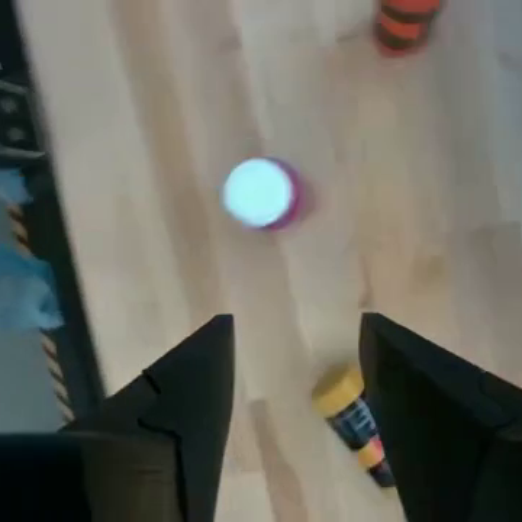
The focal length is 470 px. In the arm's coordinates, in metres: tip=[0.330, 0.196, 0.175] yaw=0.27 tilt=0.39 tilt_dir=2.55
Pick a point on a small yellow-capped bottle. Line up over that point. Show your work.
Small yellow-capped bottle: at (353, 421)
Where the gripper would land: (358, 268)
Error right in the picture ≈ 0.001 m
Error up in the picture ≈ -0.080 m
Picture right, in the arm's axes = (cos(yaw), sin(yaw)) = (cos(0.27), sin(0.27)) = (0.964, 0.267)
Picture up, in the arm's axes = (-sin(yaw), cos(yaw)) = (-0.267, 0.964)
Move = error right × picture right + error up × picture up = 0.001 × (0.964, 0.267) + (-0.080) × (-0.267, 0.964) = (0.022, -0.077) m
New position = tip + move = (0.330, 0.196) + (0.022, -0.077) = (0.352, 0.119) m
Length of the move = √(0.022² + (-0.077)²) = 0.080 m
Lined up to begin with (within 0.02 m)? 0.080 ≥ 0.02, so no
